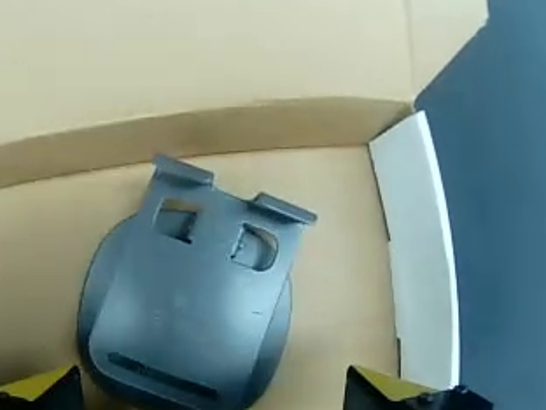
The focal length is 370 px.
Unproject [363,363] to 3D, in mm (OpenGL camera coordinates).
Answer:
(43, -70, -154)

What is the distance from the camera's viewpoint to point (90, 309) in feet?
0.422

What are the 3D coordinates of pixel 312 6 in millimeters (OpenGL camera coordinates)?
(16, 69, -114)

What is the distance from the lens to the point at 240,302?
5.02 inches

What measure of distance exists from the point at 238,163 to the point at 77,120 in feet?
0.230

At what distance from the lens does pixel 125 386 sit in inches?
4.74

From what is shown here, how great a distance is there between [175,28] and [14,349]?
5.67 inches

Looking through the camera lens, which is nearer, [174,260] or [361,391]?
[361,391]

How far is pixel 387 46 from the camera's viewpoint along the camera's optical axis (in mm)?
127

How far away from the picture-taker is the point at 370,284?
0.528 feet

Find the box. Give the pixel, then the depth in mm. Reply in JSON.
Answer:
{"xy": [417, 251], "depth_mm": 148}

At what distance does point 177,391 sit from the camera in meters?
0.118

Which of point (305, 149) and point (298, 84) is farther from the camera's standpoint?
point (305, 149)

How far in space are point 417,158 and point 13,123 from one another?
0.153 meters

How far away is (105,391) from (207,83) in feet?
0.416

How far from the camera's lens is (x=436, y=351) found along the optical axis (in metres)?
0.135

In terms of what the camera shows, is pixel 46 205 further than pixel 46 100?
Yes

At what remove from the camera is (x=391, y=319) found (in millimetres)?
160
